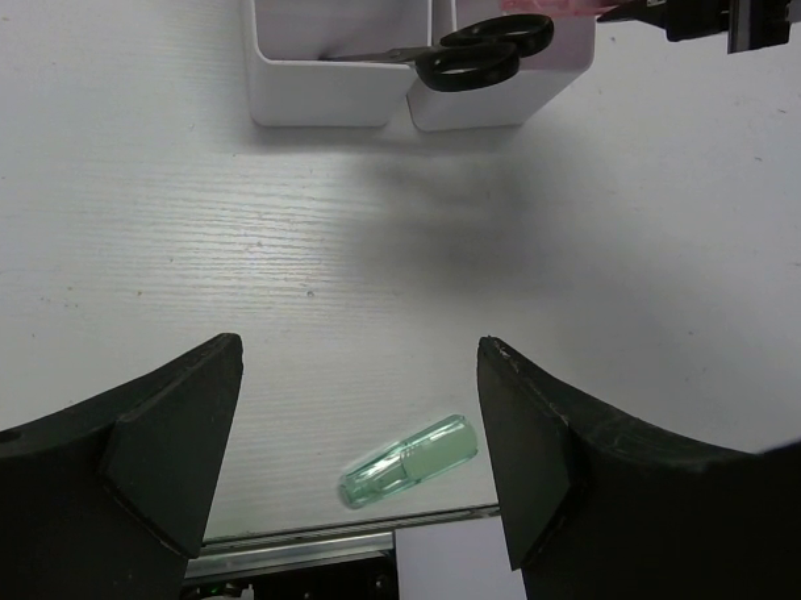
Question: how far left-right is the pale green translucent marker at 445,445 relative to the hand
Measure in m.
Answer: right 0.047 m

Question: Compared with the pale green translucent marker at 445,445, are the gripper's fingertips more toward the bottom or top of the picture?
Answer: top

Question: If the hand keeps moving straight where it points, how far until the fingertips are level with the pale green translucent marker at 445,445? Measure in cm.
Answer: 4.1 cm

